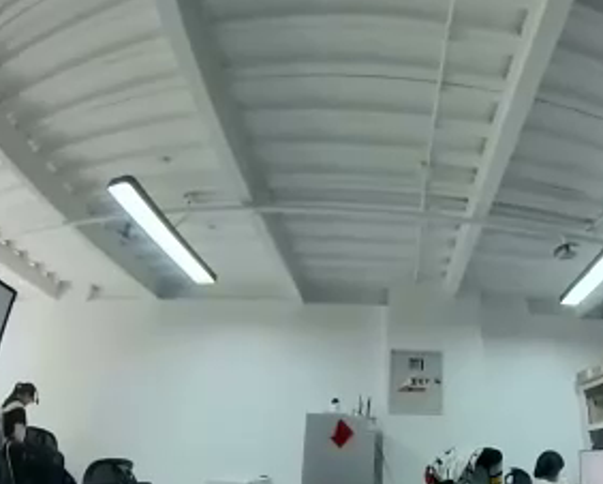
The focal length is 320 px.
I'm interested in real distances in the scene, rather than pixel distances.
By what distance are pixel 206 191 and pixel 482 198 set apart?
188.9cm

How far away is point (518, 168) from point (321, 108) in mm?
1192

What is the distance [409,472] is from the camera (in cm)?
196.8

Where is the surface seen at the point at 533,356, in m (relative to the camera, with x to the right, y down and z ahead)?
(2.165, 1.019, 2.390)

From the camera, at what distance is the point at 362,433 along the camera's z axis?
197.6 cm

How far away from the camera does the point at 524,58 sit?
44.04 inches

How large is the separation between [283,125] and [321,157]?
0.300 m

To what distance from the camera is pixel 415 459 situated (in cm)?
201.4

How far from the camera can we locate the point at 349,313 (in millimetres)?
3128

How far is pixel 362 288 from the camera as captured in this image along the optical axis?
10.715ft

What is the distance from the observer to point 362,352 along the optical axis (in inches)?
112.65

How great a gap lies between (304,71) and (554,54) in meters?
1.174

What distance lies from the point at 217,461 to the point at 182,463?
0.361 m

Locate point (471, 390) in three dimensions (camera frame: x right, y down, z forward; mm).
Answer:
(1354, 1209, 2212)

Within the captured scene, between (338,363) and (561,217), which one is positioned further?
(338,363)

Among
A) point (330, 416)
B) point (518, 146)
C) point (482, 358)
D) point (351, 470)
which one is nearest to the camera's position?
point (518, 146)

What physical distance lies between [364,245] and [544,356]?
2072 mm

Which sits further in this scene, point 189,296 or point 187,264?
point 189,296

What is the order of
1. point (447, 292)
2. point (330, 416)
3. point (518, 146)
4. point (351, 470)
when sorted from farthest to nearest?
1. point (447, 292)
2. point (330, 416)
3. point (351, 470)
4. point (518, 146)

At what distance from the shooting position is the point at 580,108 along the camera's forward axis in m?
1.287

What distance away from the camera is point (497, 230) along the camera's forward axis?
219.1 cm

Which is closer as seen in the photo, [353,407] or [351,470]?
[351,470]

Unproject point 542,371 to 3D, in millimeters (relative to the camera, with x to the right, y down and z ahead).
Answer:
(2215, 1148, 2281)
